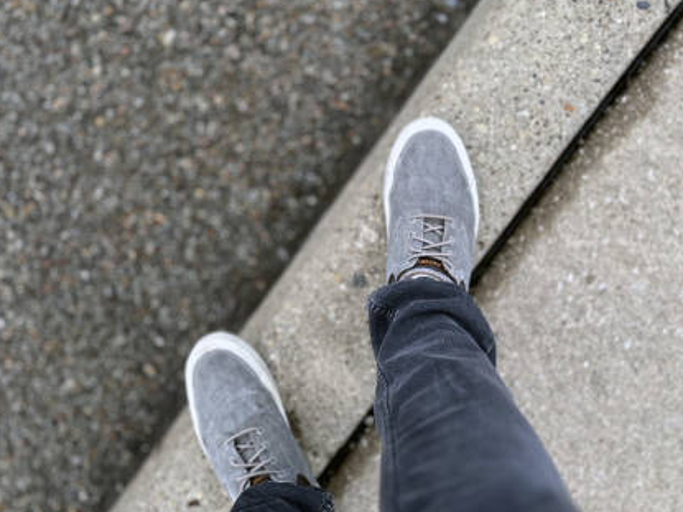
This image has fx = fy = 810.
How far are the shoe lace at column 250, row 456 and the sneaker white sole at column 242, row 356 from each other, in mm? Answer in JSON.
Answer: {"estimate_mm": 114}
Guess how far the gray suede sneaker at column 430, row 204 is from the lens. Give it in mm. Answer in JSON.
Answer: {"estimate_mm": 929}
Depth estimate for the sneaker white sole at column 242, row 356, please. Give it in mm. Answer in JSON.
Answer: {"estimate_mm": 937}
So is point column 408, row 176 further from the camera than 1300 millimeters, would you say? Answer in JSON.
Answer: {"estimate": false}
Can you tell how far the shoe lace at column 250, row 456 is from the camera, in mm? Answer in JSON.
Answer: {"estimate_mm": 919}
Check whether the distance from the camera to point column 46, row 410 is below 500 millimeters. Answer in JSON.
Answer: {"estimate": false}
